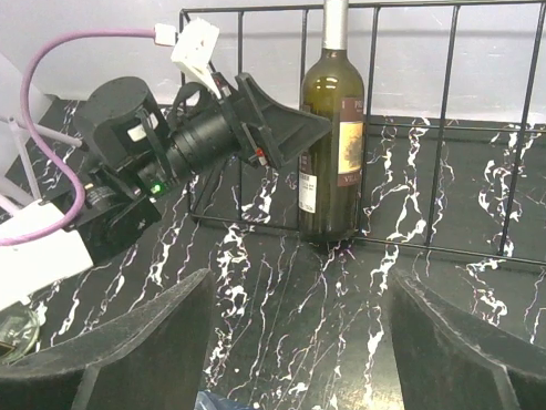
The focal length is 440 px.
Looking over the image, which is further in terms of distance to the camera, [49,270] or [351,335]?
[351,335]

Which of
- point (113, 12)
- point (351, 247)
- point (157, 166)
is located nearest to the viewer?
point (157, 166)

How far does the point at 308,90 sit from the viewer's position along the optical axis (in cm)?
49.4

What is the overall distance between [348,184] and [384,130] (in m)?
0.180

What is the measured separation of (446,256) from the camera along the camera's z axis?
1.714 feet

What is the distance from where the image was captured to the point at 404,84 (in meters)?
0.619

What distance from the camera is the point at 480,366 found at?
0.069m

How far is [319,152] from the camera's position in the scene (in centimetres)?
50.0

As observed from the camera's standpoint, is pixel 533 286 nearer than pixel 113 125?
No

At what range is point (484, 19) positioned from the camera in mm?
502

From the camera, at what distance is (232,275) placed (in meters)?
0.595

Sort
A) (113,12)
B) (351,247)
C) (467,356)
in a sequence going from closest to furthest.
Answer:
(467,356)
(351,247)
(113,12)

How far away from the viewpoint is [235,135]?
0.425 metres

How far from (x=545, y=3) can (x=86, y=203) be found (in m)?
0.494

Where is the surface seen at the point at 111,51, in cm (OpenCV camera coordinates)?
(-27.2, -25.9, 76.2)

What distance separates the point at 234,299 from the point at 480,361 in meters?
0.521

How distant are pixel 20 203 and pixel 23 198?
0.010 metres

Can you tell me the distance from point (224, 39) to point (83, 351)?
642 millimetres

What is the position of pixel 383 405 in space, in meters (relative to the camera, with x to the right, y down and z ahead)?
(0.121, 0.218, 0.457)

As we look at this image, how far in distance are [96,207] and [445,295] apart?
0.389 metres

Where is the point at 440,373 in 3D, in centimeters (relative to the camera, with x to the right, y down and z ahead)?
(3.6, 3.6, 8.9)

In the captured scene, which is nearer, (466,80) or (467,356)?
(467,356)

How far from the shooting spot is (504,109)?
1.952 feet
